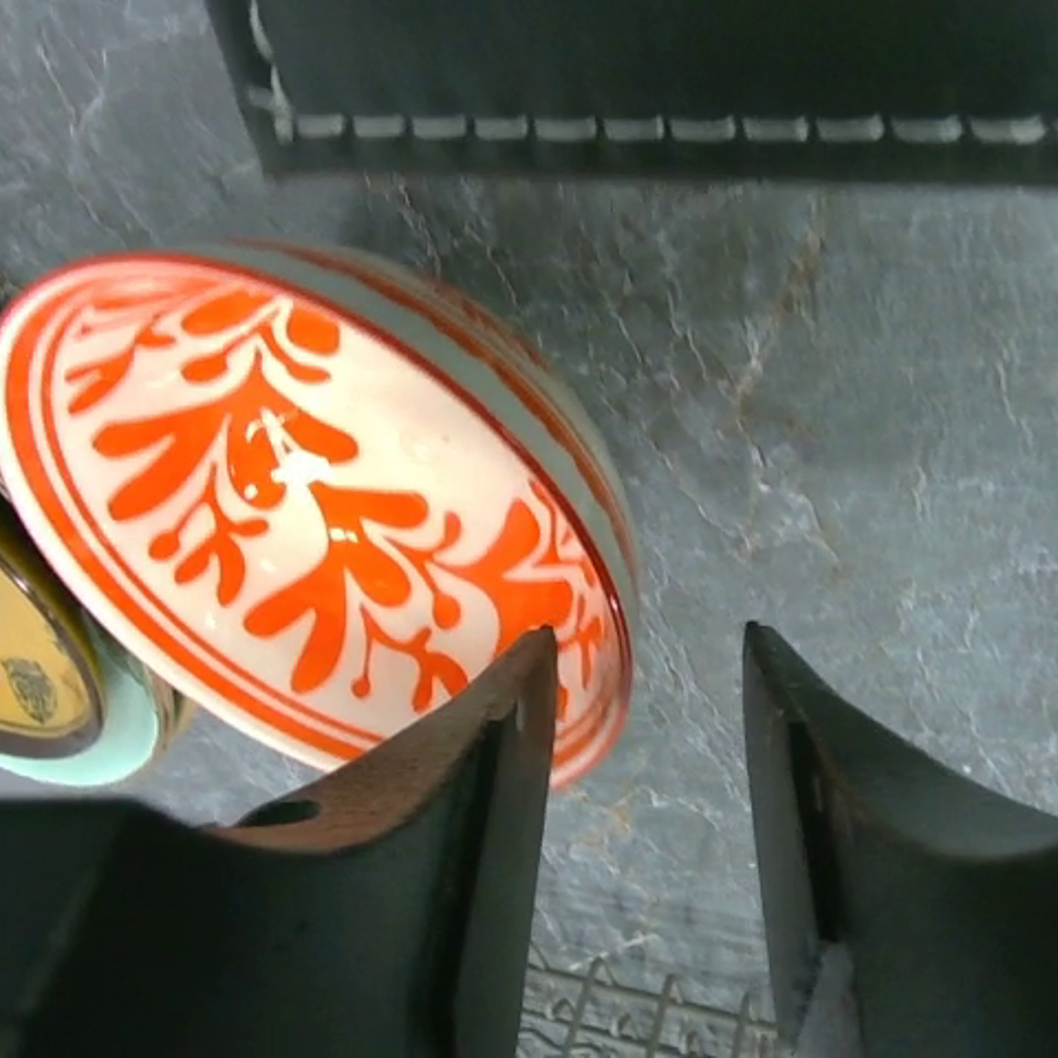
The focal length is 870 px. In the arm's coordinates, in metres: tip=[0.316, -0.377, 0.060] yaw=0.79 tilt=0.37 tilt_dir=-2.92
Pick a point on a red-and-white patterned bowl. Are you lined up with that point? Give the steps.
Red-and-white patterned bowl: pixel (305, 519)
Spot straight below the gripper: (648, 640)
Gap right in the picture ~ -0.084 m
Gap up in the picture ~ -0.006 m (as if seen from straight overhead; perspective puts the point's pixel above the landing spot)
Picture right, in the arm's axes = (cos(yaw), sin(yaw)) = (cos(0.79), sin(0.79)) = (0.704, 0.710)
Picture up, in the arm's axes = (-sin(yaw), cos(yaw)) = (-0.710, 0.704)
Move = gap right * picture right + gap up * picture up = -0.084 * (0.704, 0.710) + (-0.006) * (-0.710, 0.704) = (-0.055, -0.064) m
Target = tip + move = (0.316, -0.377) + (-0.055, -0.064) = (0.261, -0.441) m
Distance to move = sqrt((-0.055)**2 + (-0.064)**2) = 0.084 m
Lined up (within 0.02 m)? 0.084 >= 0.02, so no
